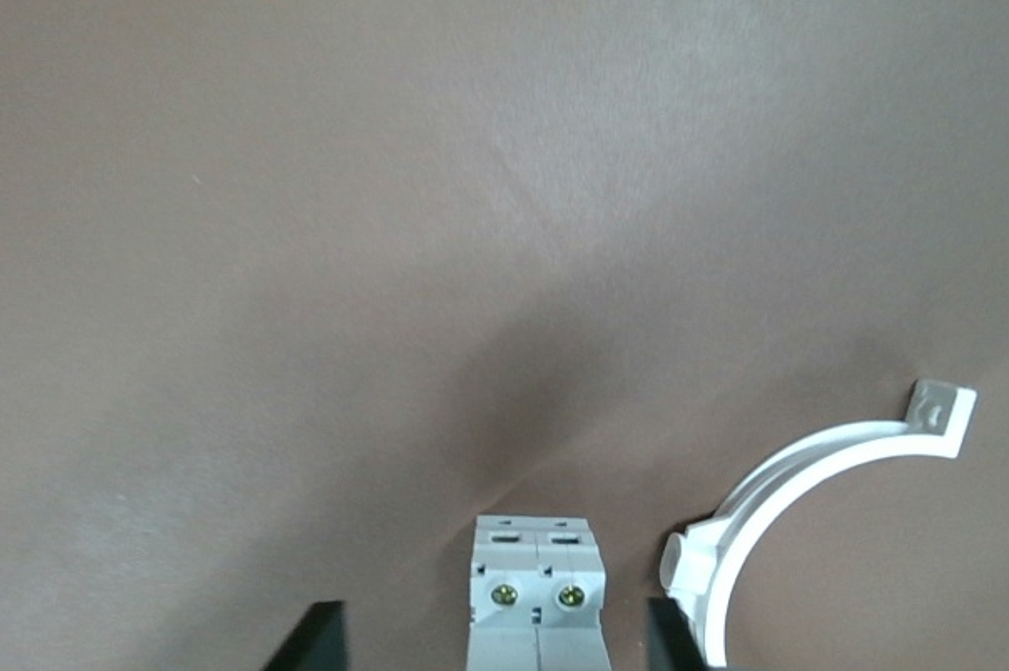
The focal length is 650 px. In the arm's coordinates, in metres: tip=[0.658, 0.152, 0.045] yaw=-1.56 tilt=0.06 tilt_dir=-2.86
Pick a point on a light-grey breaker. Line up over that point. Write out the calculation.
Light-grey breaker: pixel (540, 658)
Going straight down, the gripper lands at: (496, 610)
Gap right in the image ≈ 0.011 m
Gap up in the image ≈ -0.006 m
Image right, in the arm's axes = (cos(yaw), sin(yaw)) = (cos(-1.56), sin(-1.56)) = (0.011, -1.000)
Image up, in the arm's axes = (-sin(yaw), cos(yaw)) = (1.000, 0.011)
Move = gap right × image right + gap up × image up = 0.011 × (0.011, -1.000) + (-0.006) × (1.000, 0.011) = (-0.006, -0.011) m
Target = tip + move = (0.658, 0.152) + (-0.006, -0.011) = (0.652, 0.141) m
Length of the move = √((-0.006)² + (-0.011)²) = 0.013 m
Lined up before moving (within 0.02 m)? 0.013 < 0.02, so yes
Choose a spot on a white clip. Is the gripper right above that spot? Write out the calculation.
White clip: pixel (802, 491)
Going straight down, the gripper lands at: (496, 610)
Gap right in the image ≈ 0.094 m
Gap up in the image ≈ 0.018 m
Image right, in the arm's axes = (cos(yaw), sin(yaw)) = (cos(-1.56), sin(-1.56)) = (0.011, -1.000)
Image up, in the arm's axes = (-sin(yaw), cos(yaw)) = (1.000, 0.011)
Move = gap right × image right + gap up × image up = 0.094 × (0.011, -1.000) + 0.018 × (1.000, 0.011) = (0.019, -0.094) m
Target = tip + move = (0.658, 0.152) + (0.019, -0.094) = (0.677, 0.058) m
Length of the move = √(0.019² + (-0.094)²) = 0.096 m
Lined up (within 0.02 m)? 0.096 ≥ 0.02, so no
